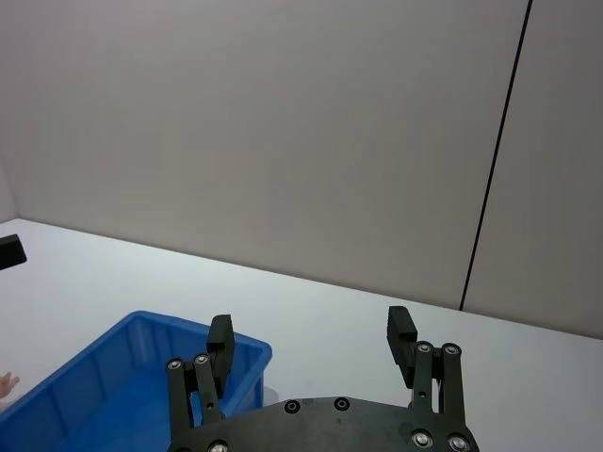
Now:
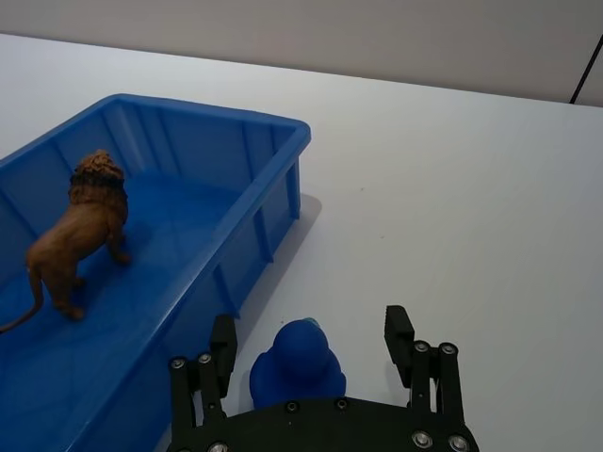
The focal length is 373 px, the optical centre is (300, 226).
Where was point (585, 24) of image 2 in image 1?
[456, 263]
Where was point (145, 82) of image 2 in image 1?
[147, 277]
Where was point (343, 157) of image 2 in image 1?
[297, 354]
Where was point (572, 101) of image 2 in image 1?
[461, 308]
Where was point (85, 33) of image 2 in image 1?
[100, 228]
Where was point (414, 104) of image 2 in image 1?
[350, 308]
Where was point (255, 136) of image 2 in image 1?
[235, 350]
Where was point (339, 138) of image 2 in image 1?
[295, 337]
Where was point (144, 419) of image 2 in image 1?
out of view
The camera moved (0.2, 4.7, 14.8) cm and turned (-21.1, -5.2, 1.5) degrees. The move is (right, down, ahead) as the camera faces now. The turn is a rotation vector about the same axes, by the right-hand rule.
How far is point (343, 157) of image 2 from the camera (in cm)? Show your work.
Same point in image 1: (297, 354)
Lens distortion: small
Without the rotation = (297, 354) rotated by (21.1, 5.2, -1.5) degrees = (332, 212)
Disparity in y = 212 - 157 = 55 px
Pixels from centre = 212 - 226 = -14 px
Depth = (focal length * move down - pixels from centre * move ahead) / disparity = (373 * 4.7 - (-14) * 14.8) / 55 = (1753.1 - (-207.2)) / 55 = 1960.3 / 55 = 35.6 cm
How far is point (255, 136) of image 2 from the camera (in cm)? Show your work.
Same point in image 1: (235, 350)
Lens distortion: small
Without the rotation = (235, 350) rotated by (21.1, 5.2, -1.5) degrees = (273, 209)
Disparity in y = 209 - 136 = 73 px
Pixels from centre = 209 - 226 = -17 px
Depth = (focal length * move down - pixels from centre * move ahead) / disparity = (373 * 4.7 - (-17) * 14.8) / 73 = (1753.1 - (-251.6)) / 73 = 2004.7 / 73 = 27.5 cm
